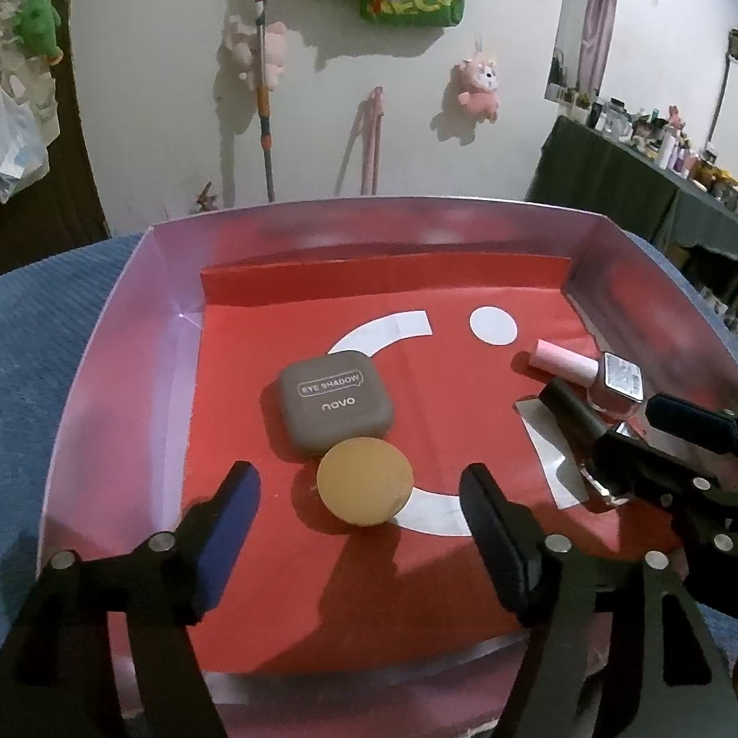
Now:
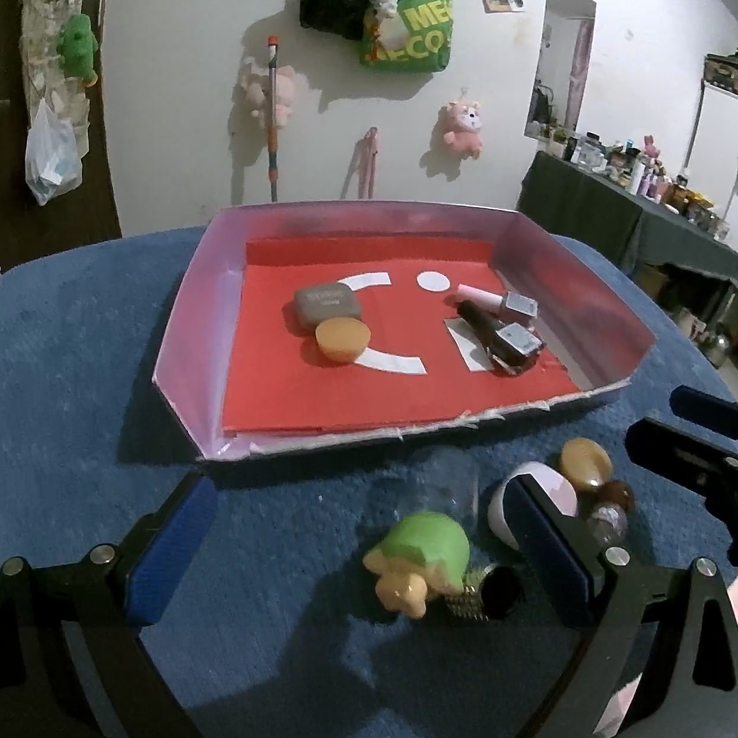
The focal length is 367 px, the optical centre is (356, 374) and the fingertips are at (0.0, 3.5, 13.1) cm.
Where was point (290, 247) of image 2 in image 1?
[271, 275]
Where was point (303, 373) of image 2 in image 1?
[302, 547]
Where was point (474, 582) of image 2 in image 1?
out of view
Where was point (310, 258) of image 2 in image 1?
[305, 290]
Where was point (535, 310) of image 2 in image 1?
[640, 385]
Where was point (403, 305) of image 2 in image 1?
[453, 373]
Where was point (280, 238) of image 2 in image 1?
[255, 263]
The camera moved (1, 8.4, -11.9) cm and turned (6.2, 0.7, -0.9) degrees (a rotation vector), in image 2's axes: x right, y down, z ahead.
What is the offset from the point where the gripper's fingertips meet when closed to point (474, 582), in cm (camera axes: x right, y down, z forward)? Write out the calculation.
In image 1: out of view, so can't triangulate
Depth ≈ 12.8 cm
Right of the camera ≈ 4.9 cm
Down from the camera ≈ 8.6 cm
From the fingertips = (right, down, depth) - fingertips = (4.9, 8.6, 12.8) - (0.0, 3.5, 13.1) = (4.9, 5.1, -0.3) cm
Would closing now pinch that exact spot? no
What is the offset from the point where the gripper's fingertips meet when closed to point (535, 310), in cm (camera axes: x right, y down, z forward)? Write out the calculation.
In image 1: (640, 385)
Lens distortion: too large to triangulate
Depth ≈ 28.8 cm
Right of the camera ≈ 15.5 cm
Down from the camera ≈ -5.5 cm
From the fingertips = (right, down, depth) - fingertips = (15.5, -5.5, 28.8) - (0.0, 3.5, 13.1) = (15.5, -9.0, 15.7) cm
Would closing now pinch that exact spot? no
